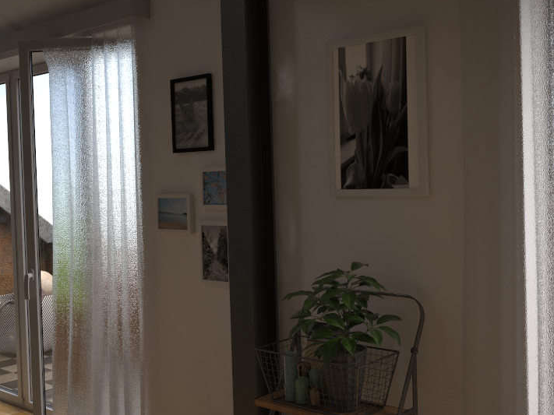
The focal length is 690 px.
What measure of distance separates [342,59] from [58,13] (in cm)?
194

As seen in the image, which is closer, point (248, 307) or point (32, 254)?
point (248, 307)

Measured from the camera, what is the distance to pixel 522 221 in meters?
2.07

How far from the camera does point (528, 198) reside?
2.07 metres

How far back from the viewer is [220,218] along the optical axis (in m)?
3.02

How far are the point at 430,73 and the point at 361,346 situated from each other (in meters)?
0.95

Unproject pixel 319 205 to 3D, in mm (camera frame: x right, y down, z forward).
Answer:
(165, -6, 2643)

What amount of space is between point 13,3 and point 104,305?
1.74m

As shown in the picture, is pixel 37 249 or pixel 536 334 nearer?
pixel 536 334

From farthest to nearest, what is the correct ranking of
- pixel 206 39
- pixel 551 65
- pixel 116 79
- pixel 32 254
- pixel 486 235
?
pixel 32 254 > pixel 116 79 > pixel 206 39 > pixel 486 235 > pixel 551 65

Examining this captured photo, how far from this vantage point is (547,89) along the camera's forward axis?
6.48 ft

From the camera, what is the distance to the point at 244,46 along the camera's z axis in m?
2.63

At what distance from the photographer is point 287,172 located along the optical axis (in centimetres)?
275

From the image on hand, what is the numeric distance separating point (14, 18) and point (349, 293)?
2820mm

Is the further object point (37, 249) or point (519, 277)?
point (37, 249)

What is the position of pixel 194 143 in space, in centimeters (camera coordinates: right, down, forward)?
(-37, -28, 309)

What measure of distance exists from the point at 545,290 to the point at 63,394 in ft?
8.68

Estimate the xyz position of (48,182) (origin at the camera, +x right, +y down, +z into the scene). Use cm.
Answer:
(-120, -13, 371)

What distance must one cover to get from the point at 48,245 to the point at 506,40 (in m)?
2.63

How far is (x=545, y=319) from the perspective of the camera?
1.99 meters

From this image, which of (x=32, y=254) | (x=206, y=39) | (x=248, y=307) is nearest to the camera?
(x=248, y=307)

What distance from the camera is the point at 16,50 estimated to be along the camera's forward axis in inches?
163

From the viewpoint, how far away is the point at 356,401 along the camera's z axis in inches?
83.6
